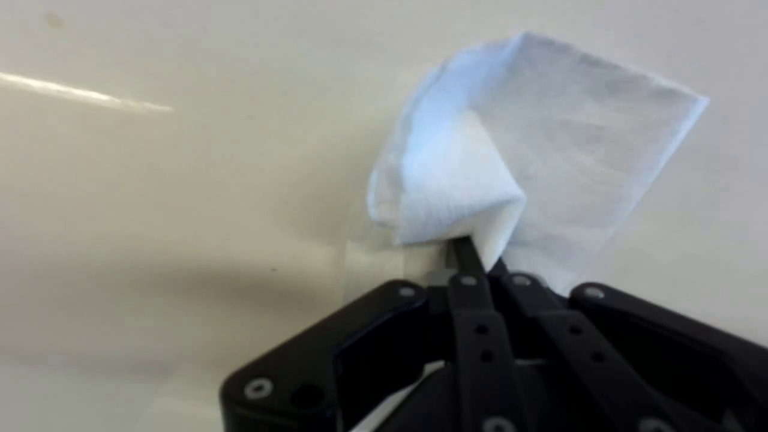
Edge to edge, how wide is the napkin? (in centimetres) Tell me briefly.

Around 10 cm across.

